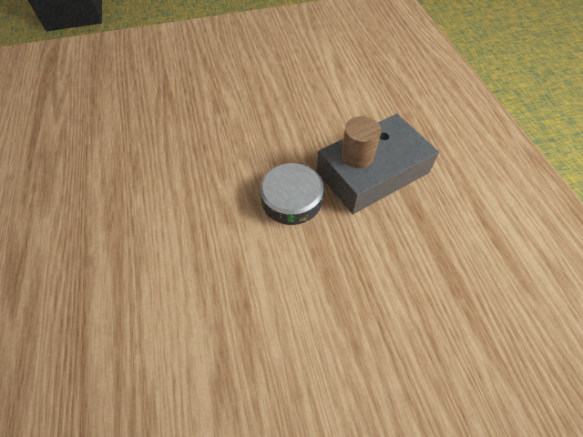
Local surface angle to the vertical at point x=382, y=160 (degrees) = 90
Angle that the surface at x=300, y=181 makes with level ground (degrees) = 0
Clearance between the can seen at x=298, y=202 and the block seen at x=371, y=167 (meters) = 0.016
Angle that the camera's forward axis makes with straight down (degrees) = 32
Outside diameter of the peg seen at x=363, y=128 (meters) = 0.045
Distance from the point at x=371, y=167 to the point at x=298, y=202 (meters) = 0.110
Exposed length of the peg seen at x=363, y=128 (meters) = 0.050
